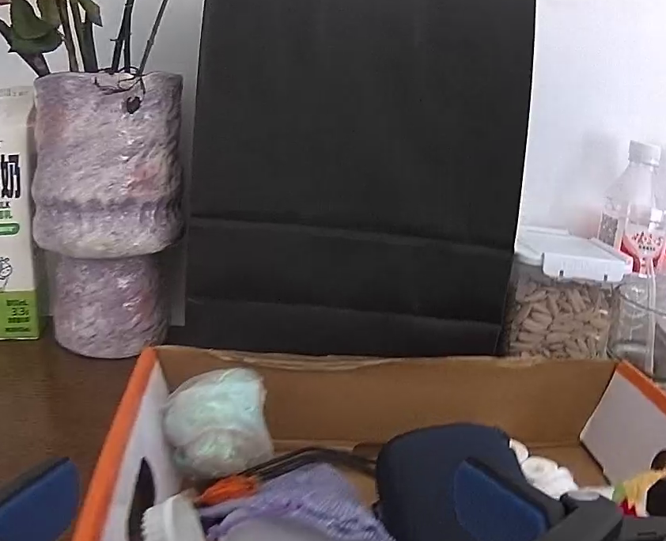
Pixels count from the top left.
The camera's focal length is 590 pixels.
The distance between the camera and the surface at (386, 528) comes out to 242mm.
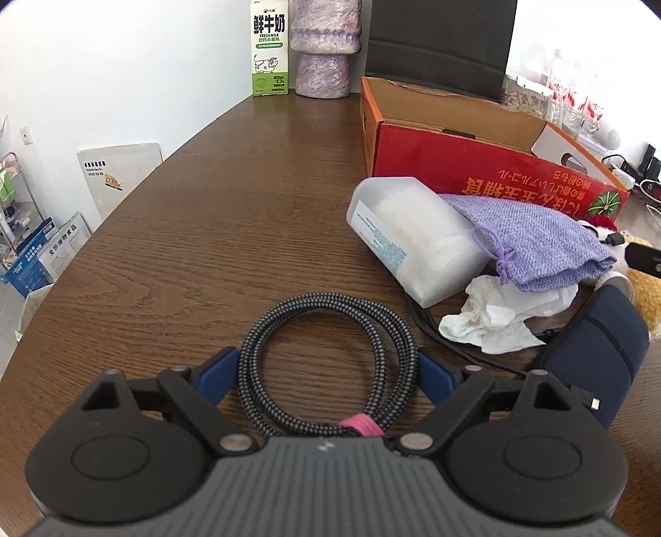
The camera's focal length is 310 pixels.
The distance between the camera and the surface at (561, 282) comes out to 140mm.
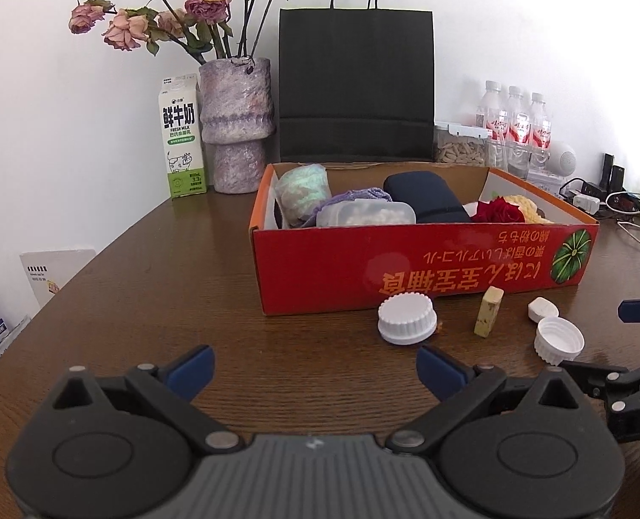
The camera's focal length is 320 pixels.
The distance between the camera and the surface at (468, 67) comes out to 516mm.
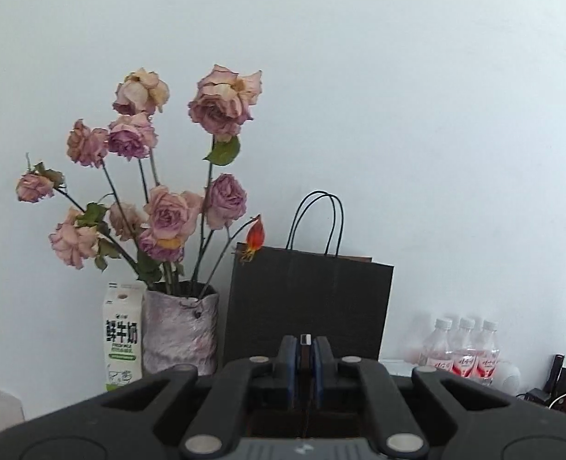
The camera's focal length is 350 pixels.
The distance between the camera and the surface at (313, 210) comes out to 640mm.
